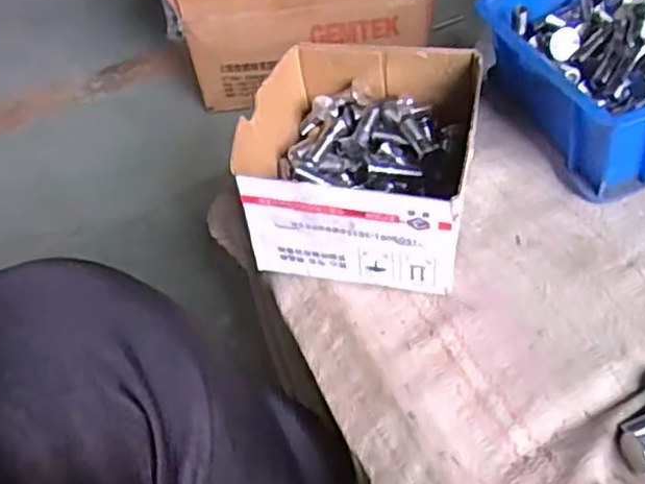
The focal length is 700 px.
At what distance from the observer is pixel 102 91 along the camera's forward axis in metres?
1.24

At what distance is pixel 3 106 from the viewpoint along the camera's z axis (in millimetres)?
1285

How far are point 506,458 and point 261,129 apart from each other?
25.7 cm

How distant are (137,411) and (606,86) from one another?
345mm

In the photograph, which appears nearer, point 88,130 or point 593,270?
point 593,270

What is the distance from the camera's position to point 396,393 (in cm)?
38.9

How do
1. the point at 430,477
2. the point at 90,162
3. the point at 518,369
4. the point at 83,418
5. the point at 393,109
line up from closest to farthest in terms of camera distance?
the point at 83,418 → the point at 430,477 → the point at 518,369 → the point at 393,109 → the point at 90,162

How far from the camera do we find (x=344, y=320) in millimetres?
432

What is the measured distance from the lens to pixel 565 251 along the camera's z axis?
17.57 inches

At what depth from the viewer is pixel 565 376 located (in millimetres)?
393

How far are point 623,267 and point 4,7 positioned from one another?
151.3 centimetres

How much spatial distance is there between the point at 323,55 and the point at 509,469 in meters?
0.31

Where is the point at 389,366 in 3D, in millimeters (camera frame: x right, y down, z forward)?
(38, 72, 404)

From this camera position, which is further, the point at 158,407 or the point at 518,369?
the point at 518,369

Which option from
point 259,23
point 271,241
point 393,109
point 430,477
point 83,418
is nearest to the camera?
point 83,418

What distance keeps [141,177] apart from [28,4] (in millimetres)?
653

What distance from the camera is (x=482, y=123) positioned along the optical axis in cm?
54.5

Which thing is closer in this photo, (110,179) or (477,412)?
(477,412)

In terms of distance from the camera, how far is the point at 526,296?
0.43m

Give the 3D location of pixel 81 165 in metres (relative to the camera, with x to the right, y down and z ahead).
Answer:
(-0.406, -0.129, 1.179)

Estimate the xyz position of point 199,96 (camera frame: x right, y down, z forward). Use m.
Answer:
(-0.203, -0.240, 1.152)

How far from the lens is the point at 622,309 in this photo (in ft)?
1.36

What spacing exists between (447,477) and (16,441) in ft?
0.67
